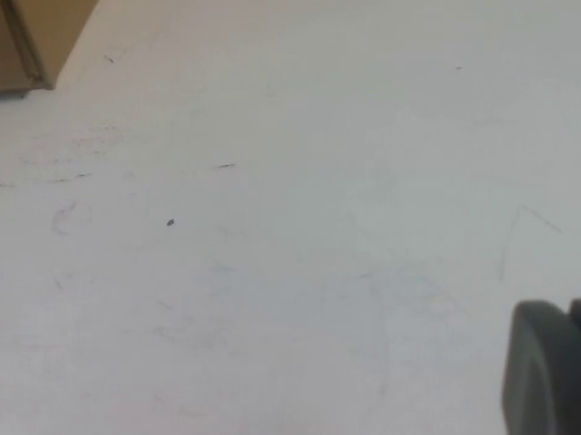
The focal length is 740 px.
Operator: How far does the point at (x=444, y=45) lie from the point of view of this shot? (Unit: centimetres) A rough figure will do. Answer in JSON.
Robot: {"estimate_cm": 45}
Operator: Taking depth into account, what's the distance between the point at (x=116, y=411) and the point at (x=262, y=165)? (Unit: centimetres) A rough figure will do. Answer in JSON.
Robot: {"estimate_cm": 15}
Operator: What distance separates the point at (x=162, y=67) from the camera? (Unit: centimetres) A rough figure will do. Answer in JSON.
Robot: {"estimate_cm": 48}
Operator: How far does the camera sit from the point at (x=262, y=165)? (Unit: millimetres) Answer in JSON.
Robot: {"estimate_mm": 384}
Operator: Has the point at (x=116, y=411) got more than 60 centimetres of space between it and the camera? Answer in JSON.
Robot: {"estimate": false}
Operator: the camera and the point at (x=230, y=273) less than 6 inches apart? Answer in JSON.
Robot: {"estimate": false}
